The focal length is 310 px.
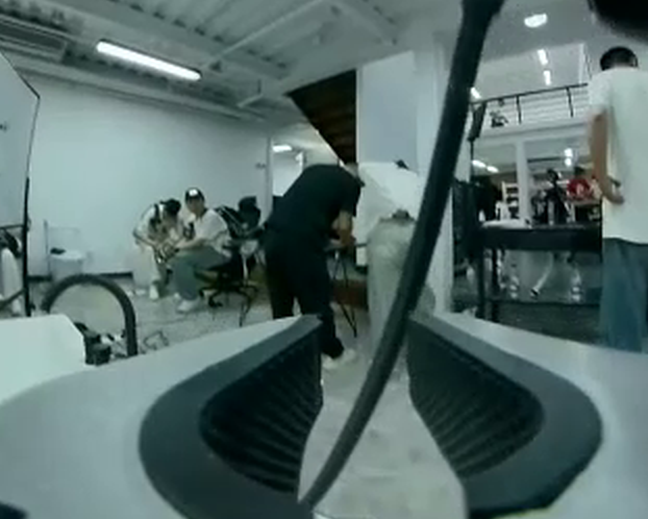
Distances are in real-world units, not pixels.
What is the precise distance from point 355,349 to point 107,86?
159.14 inches

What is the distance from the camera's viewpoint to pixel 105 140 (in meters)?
3.519

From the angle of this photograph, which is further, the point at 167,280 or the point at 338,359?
the point at 167,280

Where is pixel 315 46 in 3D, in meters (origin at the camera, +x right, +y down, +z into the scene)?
(-0.147, -2.377, 3.024)

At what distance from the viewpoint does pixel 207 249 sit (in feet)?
10.122

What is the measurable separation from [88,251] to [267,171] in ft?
9.533

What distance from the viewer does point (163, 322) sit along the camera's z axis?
2.719 metres

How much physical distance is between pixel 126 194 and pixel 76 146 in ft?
2.901

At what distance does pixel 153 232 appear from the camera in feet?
11.097

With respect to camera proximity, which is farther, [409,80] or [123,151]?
[123,151]

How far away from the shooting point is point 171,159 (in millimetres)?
4229

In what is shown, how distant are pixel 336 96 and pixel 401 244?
3.081 meters

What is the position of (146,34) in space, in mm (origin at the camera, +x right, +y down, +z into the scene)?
(-1821, -2045, 2366)

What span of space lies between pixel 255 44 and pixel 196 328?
297.6 cm

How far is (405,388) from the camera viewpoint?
1.782 meters

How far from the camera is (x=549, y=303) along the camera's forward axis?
6.000ft

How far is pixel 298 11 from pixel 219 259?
241.7 centimetres

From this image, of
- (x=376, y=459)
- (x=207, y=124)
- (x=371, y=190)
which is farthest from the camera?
(x=207, y=124)

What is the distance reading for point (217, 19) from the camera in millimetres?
2451

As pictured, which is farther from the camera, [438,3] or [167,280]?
[167,280]

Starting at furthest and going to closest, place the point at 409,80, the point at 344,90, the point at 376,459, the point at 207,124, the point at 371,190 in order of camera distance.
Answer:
the point at 207,124, the point at 344,90, the point at 409,80, the point at 371,190, the point at 376,459

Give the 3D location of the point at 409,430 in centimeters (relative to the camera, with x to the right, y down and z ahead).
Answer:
(37.2, 81.2, 143.5)

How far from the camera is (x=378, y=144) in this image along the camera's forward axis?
312.9 cm
